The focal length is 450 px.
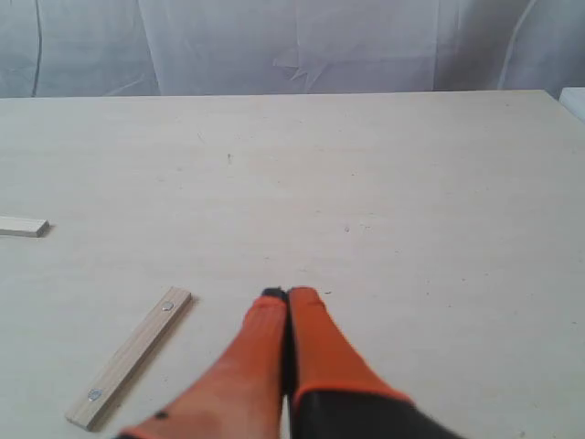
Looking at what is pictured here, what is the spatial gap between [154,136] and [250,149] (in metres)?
0.13

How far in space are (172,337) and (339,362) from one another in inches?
10.51

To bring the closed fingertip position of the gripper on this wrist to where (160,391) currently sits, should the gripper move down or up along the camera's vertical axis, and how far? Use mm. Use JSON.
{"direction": "down", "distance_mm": 90}

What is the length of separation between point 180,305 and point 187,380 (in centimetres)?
6.1

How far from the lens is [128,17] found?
0.73 meters

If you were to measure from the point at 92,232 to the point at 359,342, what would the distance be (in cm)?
26.4

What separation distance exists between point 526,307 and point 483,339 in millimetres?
48

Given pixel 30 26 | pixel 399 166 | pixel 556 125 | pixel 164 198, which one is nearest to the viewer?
pixel 164 198

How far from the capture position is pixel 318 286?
1.167 feet

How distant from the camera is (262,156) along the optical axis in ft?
1.72

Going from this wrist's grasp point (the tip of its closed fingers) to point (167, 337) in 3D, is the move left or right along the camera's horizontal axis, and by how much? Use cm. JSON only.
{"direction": "left", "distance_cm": 8.7}

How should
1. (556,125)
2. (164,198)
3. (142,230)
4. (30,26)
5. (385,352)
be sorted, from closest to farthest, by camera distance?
(385,352), (142,230), (164,198), (556,125), (30,26)

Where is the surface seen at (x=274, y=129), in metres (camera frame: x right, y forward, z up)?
(-0.021, 0.579, 0.092)

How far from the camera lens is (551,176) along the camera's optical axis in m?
0.47

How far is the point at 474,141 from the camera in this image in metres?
0.54

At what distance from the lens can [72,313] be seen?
0.34 metres

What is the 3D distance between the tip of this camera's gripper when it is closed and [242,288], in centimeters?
24.3

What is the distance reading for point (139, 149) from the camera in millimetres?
547

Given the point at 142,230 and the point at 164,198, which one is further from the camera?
the point at 164,198

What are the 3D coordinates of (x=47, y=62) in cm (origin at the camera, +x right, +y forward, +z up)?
(-42.3, 78.8, 23.9)

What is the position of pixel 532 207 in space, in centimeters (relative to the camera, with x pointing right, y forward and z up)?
(22.8, 43.0, -0.6)

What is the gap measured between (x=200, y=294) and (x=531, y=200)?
32.3 cm

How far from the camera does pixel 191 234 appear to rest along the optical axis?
414 mm

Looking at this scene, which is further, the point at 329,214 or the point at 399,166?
the point at 399,166

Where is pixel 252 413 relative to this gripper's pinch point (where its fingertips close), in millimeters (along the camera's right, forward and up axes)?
(-5, -56, 2)

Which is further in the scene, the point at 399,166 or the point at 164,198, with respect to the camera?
the point at 399,166

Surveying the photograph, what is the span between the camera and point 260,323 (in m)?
0.10
